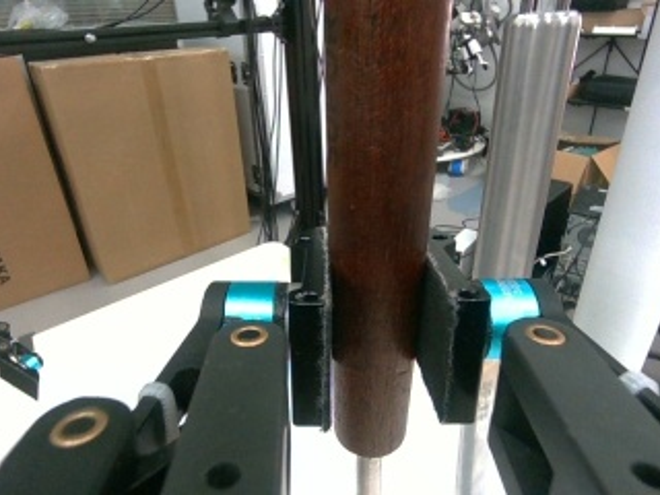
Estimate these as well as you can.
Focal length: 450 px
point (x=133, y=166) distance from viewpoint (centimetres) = 182.4
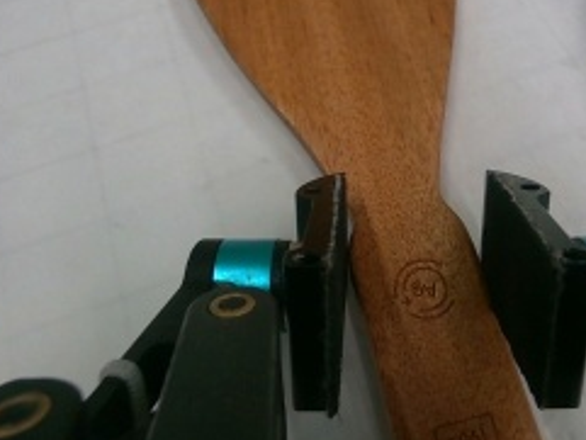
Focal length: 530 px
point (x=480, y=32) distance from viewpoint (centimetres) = 13.1
